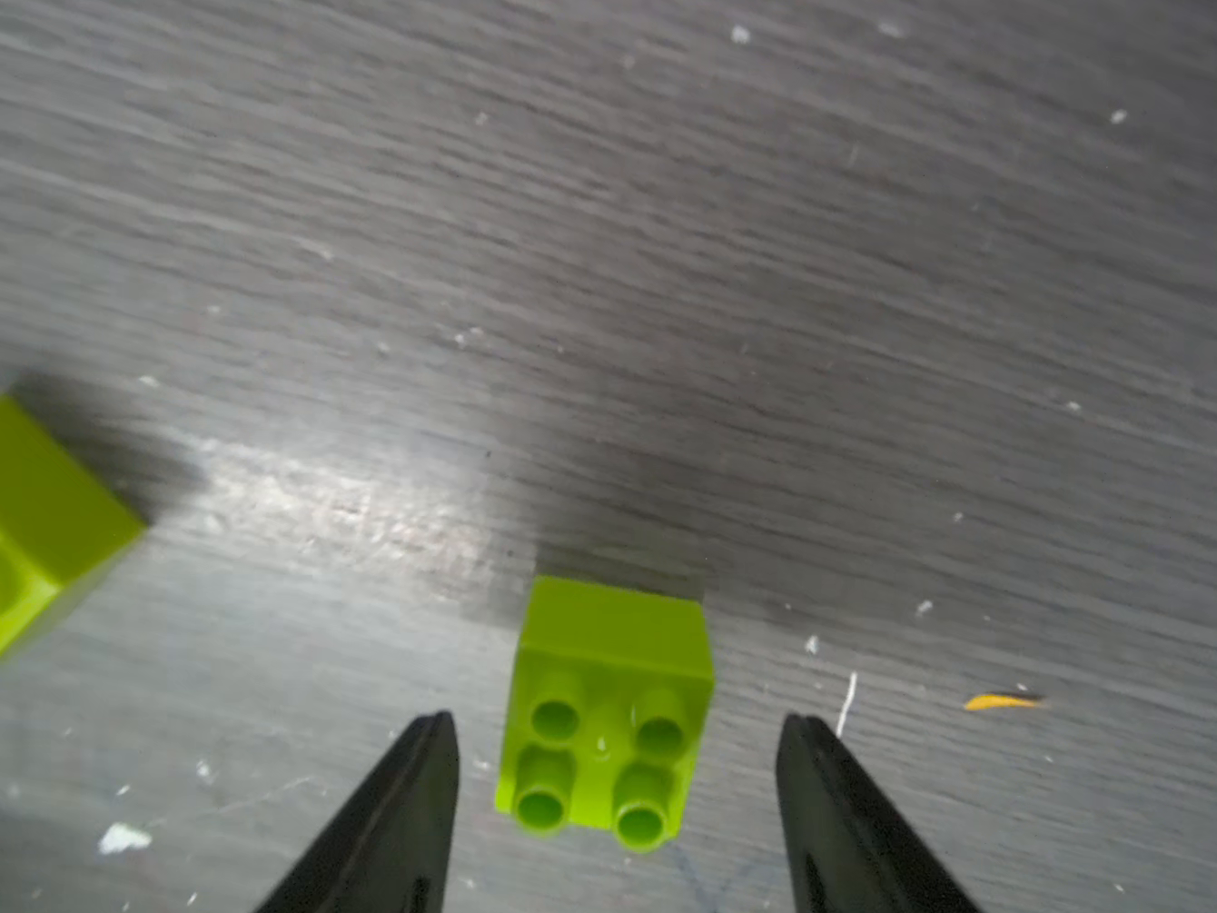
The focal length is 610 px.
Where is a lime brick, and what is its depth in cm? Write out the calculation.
Position in the image: (616, 674)
Opposite edges: (510, 698), (701, 732)
Size in pixels = √((701 − 510)² + (732 − 698)²) = 194 px
Actual size ≈ 2.9 cm
Depth = focal length × actual size / size in pixels = 610 × 2.9 / 194 = 9.1 cm
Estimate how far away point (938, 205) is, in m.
0.095
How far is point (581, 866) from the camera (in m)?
0.131
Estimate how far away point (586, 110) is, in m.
0.092
